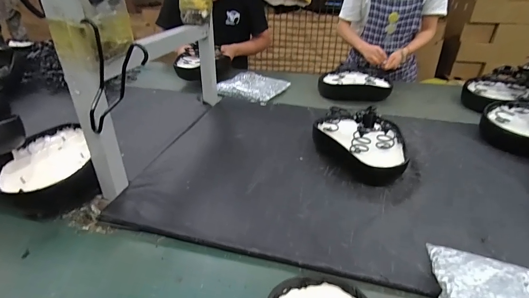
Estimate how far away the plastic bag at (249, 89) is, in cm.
126.3
